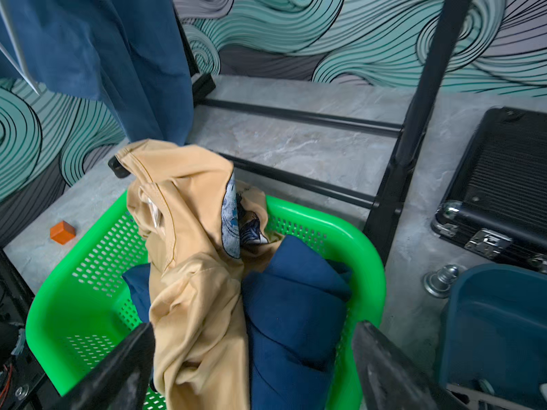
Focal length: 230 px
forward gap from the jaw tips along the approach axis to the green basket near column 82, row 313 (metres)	0.161
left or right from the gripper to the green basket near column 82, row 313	left
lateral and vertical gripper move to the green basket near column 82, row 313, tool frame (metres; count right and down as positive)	[-0.238, 0.188]
